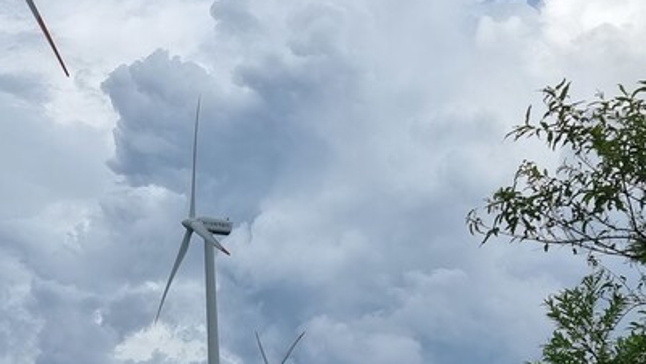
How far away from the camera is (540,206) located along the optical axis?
792 cm

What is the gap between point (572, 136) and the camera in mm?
8071

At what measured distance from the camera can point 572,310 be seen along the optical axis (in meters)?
11.8

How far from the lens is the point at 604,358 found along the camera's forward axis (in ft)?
37.6

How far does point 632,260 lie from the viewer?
768cm
